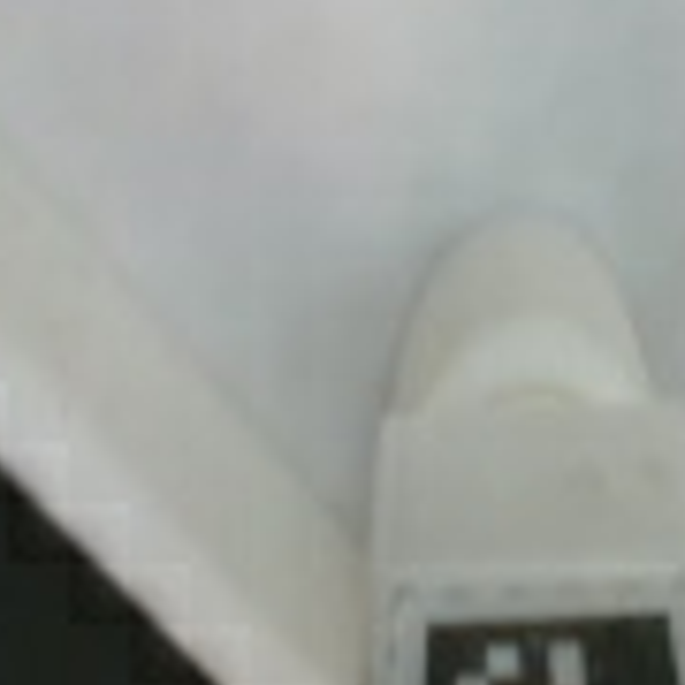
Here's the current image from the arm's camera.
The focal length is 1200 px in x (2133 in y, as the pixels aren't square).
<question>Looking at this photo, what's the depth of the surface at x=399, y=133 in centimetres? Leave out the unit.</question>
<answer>14.9</answer>
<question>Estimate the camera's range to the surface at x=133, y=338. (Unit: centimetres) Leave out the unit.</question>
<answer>14.8</answer>
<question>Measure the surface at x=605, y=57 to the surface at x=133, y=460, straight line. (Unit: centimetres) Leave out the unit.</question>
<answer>6.2</answer>
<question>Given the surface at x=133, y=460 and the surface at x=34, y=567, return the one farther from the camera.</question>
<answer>surface at x=34, y=567</answer>
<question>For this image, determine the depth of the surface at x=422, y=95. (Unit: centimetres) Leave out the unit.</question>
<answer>14.8</answer>
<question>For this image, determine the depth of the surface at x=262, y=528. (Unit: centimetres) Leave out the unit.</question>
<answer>14.4</answer>
